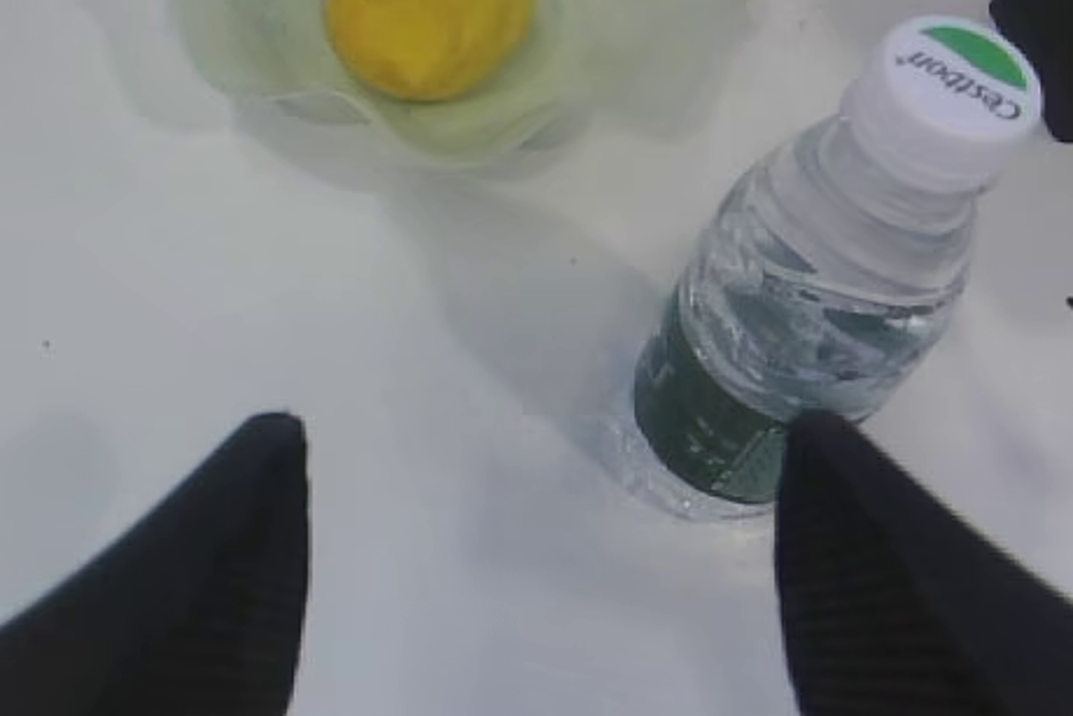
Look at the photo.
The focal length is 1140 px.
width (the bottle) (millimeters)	55
